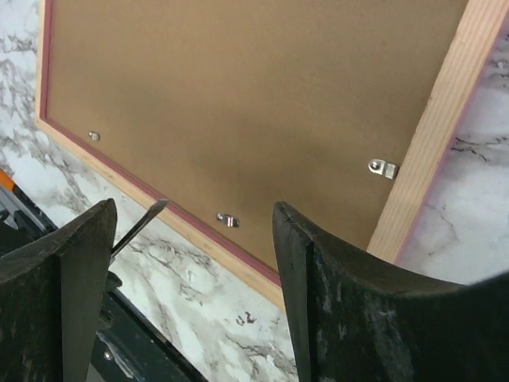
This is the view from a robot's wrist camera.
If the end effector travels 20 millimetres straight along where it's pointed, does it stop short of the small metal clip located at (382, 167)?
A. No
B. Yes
B

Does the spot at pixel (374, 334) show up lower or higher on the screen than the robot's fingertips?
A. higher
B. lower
B

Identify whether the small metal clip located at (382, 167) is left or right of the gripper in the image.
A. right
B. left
A

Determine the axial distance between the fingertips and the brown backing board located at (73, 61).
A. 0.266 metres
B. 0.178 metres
A

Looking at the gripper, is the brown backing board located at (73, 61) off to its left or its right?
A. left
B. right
A

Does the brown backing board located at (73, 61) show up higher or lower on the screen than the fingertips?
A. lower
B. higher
B

